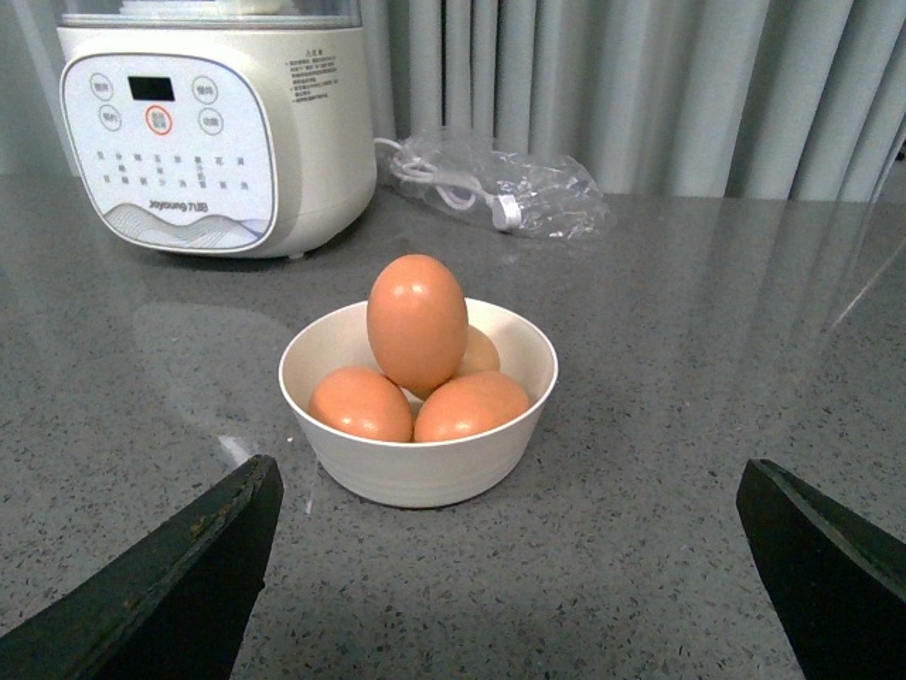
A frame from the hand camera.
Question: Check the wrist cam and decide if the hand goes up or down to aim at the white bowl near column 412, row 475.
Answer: To point right at the white bowl near column 412, row 475, the image-frame shift for the gripper is down.

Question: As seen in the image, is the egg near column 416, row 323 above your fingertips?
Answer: Yes.

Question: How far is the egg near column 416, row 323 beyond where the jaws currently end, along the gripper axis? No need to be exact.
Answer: Along where the gripper points, the separation between its tips and the egg near column 416, row 323 is 12 cm.

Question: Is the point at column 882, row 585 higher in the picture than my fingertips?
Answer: No.

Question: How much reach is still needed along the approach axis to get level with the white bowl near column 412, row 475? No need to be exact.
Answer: The forward distance from the fingertips along the tool axis to the white bowl near column 412, row 475 is 8 cm.

